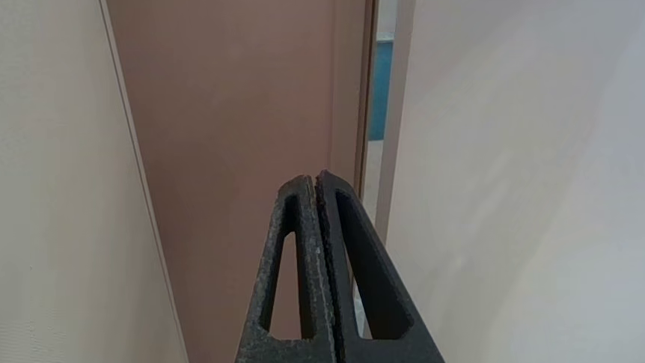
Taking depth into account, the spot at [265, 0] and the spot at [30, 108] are 39.8cm apart.
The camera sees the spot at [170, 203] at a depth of 72.3cm.
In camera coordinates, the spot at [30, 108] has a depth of 27.4cm.
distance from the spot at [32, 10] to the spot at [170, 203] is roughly 45.4cm
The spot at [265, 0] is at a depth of 61.5cm.
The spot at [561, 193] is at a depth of 71.8cm.
